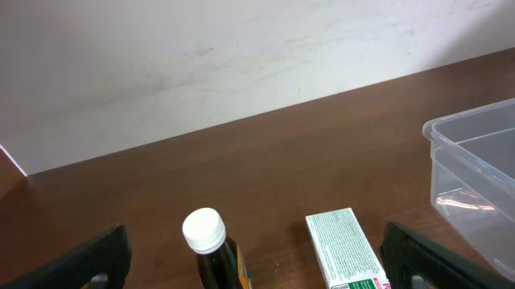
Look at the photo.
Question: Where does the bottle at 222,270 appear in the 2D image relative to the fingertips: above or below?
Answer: Below.

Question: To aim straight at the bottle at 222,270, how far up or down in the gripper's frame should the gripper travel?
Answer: Down by 3.6 inches.

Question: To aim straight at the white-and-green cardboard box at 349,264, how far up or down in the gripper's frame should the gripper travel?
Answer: Down by 5.0 inches.

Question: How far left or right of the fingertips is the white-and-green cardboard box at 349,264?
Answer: Right by 3.2 inches.

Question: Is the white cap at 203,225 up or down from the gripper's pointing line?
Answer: Down.

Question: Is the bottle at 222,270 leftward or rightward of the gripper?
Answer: Left.

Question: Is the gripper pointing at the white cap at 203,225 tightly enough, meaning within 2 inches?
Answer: No.

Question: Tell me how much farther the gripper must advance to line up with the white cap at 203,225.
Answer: About 2.4 inches.

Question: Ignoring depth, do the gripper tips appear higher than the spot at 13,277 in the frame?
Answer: Yes.

